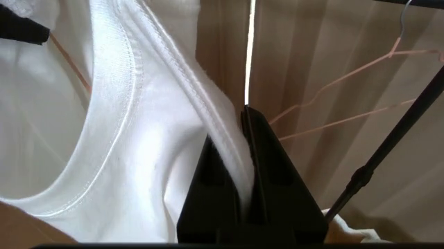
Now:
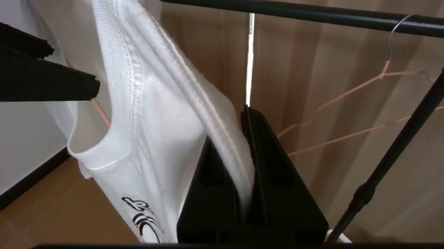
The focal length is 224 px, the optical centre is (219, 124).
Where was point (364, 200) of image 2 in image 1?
[362, 183]
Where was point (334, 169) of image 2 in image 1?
[332, 151]
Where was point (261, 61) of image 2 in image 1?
[261, 39]
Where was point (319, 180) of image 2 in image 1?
[317, 162]
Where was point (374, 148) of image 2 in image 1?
[374, 130]
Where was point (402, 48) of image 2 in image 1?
[412, 25]
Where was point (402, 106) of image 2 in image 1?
[406, 88]
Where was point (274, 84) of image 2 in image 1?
[274, 64]
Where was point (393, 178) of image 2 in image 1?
[391, 160]
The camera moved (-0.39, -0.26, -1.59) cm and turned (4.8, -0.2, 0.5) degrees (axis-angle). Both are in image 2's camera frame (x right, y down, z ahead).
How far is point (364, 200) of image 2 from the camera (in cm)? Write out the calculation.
Match in image 1: (362, 183)
Lens distortion: small
With the camera's turn undone = (362, 183) rotated by (-4.8, 0.2, -0.5) degrees = (367, 202)
Shift in x = 367 - 364 = 3 px, too small to triangulate
Depth ≈ 49.2 cm
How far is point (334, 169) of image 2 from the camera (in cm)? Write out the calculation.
Match in image 1: (332, 151)
Lens distortion: small
With the camera's turn undone = (332, 151) rotated by (-4.8, 0.2, -0.5) degrees = (335, 169)
Shift in x = 335 - 334 = 1 px, too small to triangulate
Depth ≈ 88.7 cm
